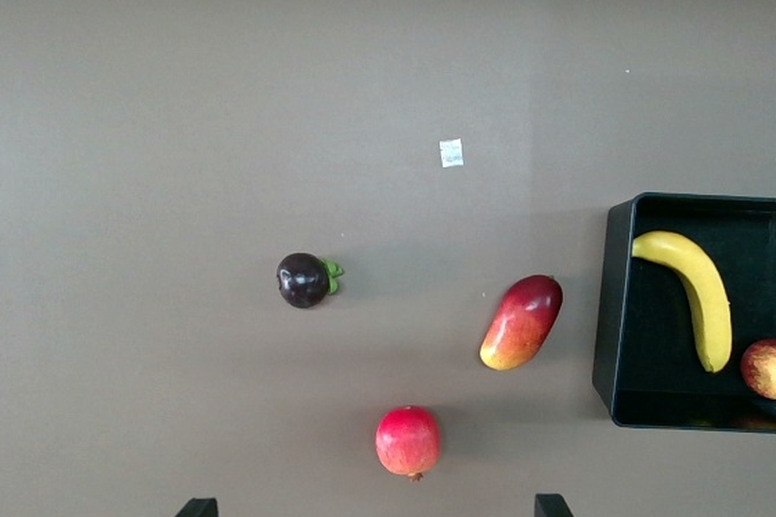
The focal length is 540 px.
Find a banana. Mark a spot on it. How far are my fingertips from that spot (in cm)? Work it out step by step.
Where the fingertips would meet: at (380, 508), depth ≈ 16.4 cm
Banana: at (666, 248), depth ≈ 58.7 cm
Forward = object depth - fingertip depth = 58.7 - 16.4 = 42.3 cm
Right of the fingertips ≈ 28.8 cm
Down from the fingertips ≈ -12.6 cm
Straight-line distance = sqrt(forward^2 + right^2 + down^2) = sqrt(42.3^2 + 28.8^2 + (-12.6)^2) = 52.7 cm
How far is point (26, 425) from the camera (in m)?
0.68
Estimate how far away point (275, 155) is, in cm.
61.8
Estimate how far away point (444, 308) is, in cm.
64.0
